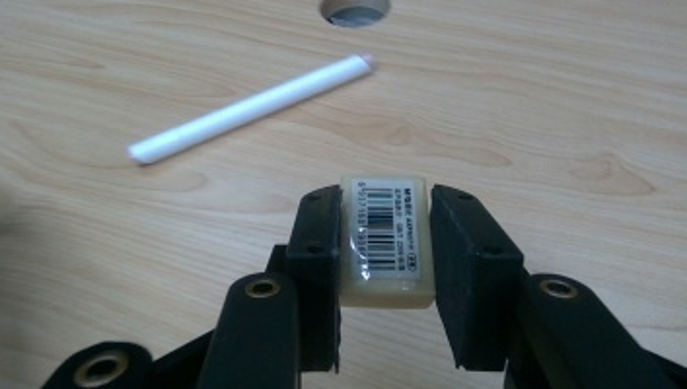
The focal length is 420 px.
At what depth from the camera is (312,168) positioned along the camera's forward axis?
0.727 ft

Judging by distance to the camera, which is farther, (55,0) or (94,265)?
(55,0)

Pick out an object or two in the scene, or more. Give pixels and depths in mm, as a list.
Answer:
- small eraser [384,242]: 94 mm

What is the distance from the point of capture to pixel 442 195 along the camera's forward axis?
0.097 m

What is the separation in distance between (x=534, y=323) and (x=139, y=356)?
0.059 meters

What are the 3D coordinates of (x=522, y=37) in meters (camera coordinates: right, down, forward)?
(0.113, -0.099, 0.267)

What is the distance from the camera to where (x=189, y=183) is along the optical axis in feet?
0.727

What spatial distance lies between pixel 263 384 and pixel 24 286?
20.1 centimetres

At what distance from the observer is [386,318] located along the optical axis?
0.176 meters

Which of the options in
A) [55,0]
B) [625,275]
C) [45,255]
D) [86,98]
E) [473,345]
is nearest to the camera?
[473,345]

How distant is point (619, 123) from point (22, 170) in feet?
1.074

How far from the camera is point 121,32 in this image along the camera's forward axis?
11.82 inches

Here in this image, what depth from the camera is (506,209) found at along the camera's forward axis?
0.658ft

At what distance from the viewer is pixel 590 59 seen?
9.97 inches

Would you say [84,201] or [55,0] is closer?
[84,201]

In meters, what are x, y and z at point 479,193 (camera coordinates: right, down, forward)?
(0.066, 0.000, 0.206)

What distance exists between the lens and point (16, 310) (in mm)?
189

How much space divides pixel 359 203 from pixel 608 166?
0.556 ft
